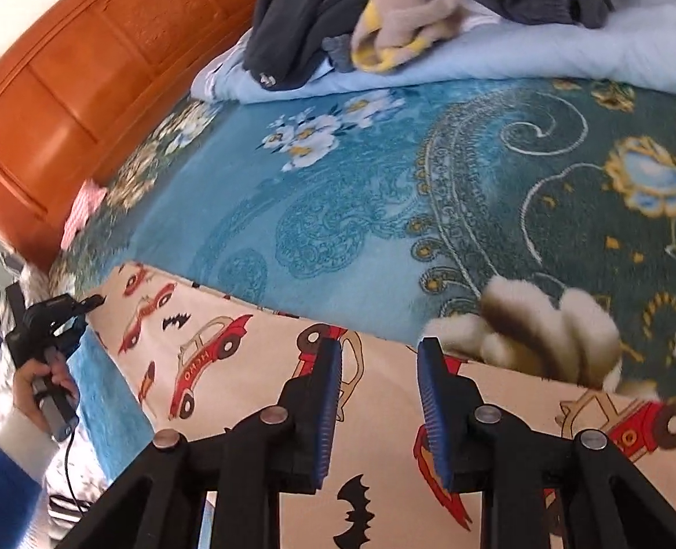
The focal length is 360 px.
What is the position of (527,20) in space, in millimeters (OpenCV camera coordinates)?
(186, -259, 254)

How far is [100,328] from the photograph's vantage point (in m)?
0.413

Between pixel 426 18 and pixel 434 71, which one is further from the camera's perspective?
pixel 434 71

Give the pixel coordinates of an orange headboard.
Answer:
[89, 60]

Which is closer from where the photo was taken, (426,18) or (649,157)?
(649,157)

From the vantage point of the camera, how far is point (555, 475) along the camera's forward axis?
6.1cm

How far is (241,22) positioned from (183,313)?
116.4 cm

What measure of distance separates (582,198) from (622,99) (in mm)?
133

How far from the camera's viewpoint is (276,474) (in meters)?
0.070

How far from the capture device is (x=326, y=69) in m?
0.393

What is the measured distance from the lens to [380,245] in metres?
0.258

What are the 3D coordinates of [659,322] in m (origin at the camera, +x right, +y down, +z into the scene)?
(0.167, 0.029, 0.129)

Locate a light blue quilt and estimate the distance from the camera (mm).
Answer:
(580,45), 215 mm

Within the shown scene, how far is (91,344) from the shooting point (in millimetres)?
430

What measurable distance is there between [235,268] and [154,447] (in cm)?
27.7

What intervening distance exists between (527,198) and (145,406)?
367mm

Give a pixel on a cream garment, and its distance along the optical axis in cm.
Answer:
(238, 368), 24.7 cm

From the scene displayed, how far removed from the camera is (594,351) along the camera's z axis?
5.74 inches

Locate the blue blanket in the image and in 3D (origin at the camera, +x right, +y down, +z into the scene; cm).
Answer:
[320,205], at (-1.6, -6.3, 32.2)

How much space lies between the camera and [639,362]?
128 mm

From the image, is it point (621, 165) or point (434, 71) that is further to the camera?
point (434, 71)
